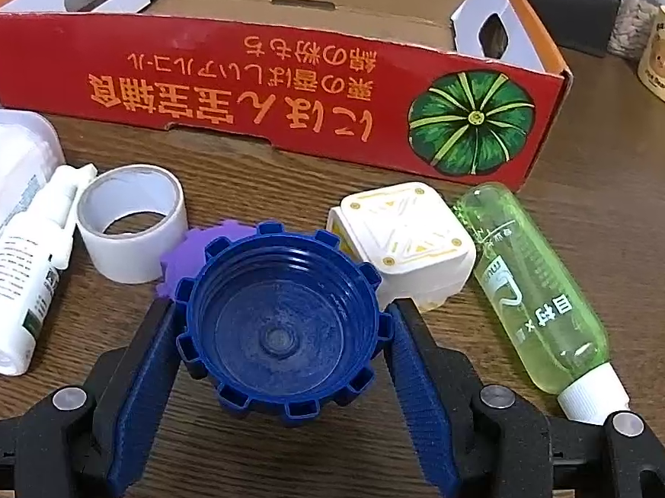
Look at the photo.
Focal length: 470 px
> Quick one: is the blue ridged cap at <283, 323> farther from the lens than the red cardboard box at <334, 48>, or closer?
Closer
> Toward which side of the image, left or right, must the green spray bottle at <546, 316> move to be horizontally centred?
Left
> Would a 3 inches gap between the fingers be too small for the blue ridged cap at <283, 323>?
No
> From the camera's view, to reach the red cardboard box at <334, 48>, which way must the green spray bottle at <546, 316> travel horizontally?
Left
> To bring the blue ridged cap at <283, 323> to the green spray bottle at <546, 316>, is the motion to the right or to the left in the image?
Right
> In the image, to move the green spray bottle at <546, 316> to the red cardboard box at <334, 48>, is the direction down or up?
Up
